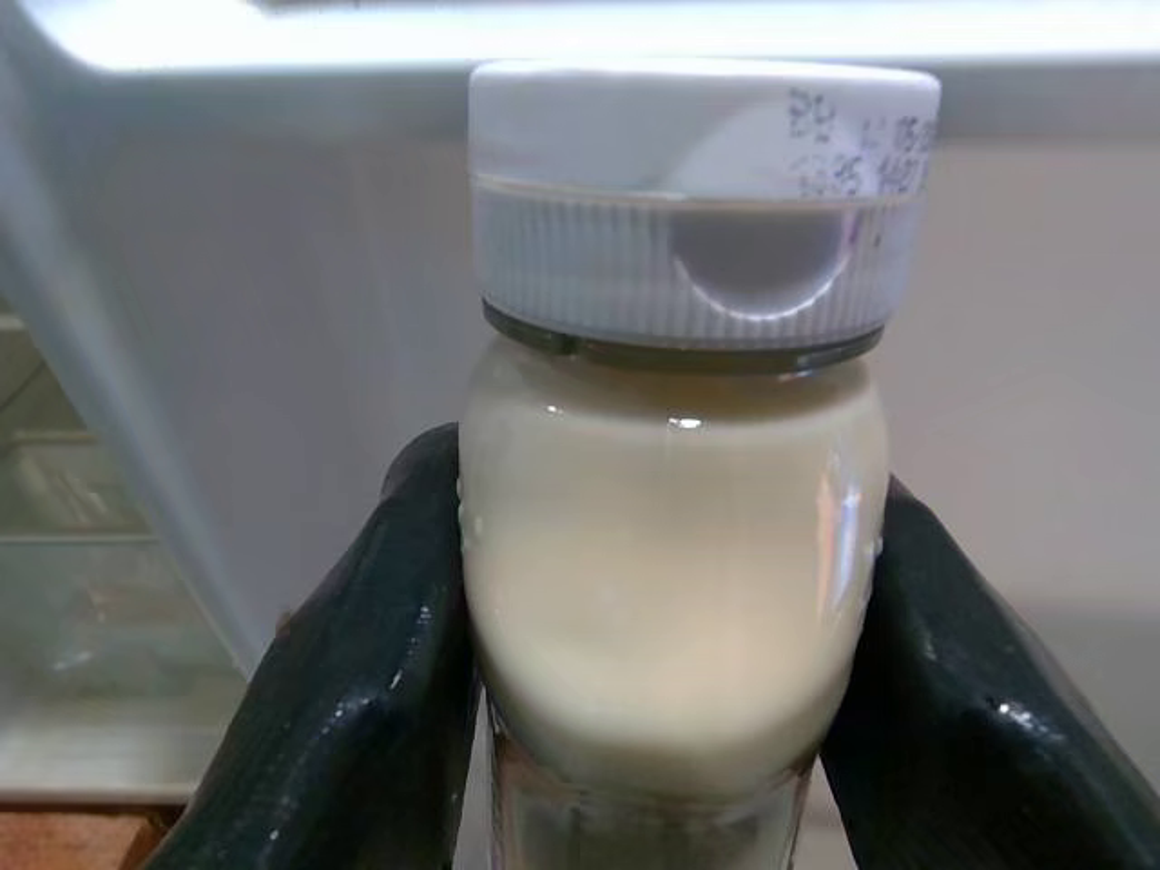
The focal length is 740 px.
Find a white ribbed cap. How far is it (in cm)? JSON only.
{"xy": [767, 194], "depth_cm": 5.5}
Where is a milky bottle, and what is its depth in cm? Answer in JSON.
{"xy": [698, 466], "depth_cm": 5.7}
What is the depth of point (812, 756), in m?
0.07
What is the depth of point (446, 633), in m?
0.06
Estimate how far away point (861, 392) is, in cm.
6.8
